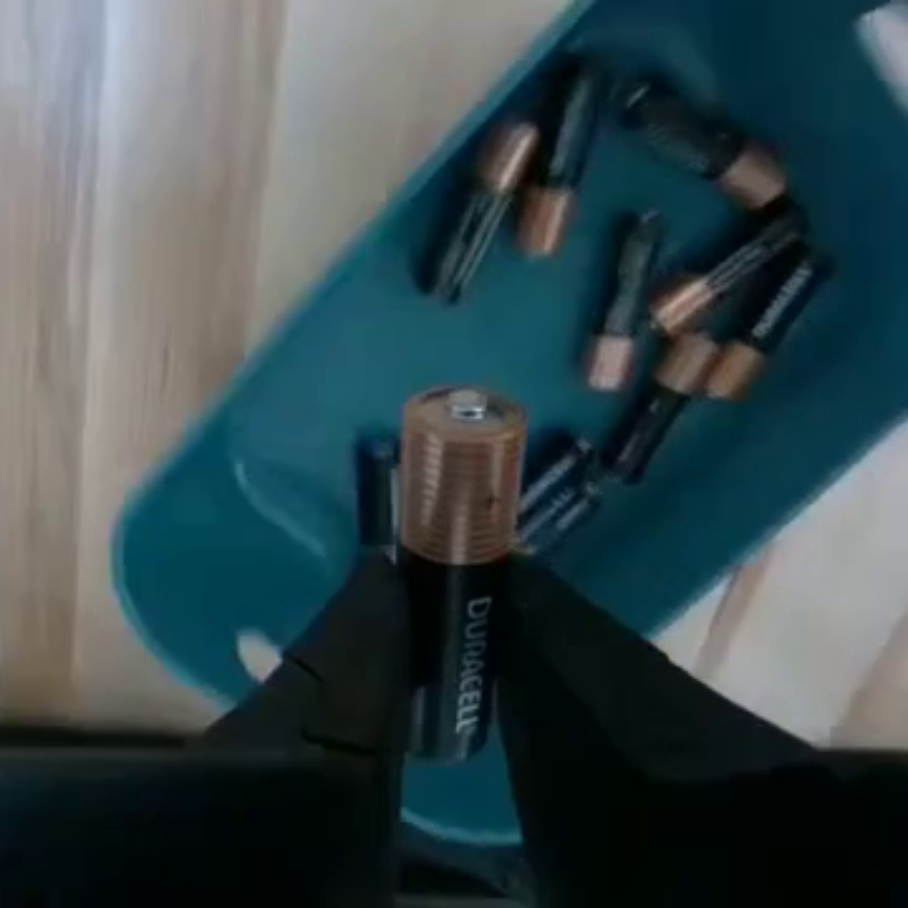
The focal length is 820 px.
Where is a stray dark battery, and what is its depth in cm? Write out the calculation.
Location: (513, 139)
Endpoints: (441, 295), (520, 124)
Apparent size = √((520 - 441)² + (295 - 124)²) = 188 px
Real size ≈ 5.0 cm
Depth = focal length × real size / apparent size = 820 × 5.0 / 188 = 21.8 cm
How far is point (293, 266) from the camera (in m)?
0.231
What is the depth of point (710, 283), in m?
0.238
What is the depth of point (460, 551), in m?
0.088
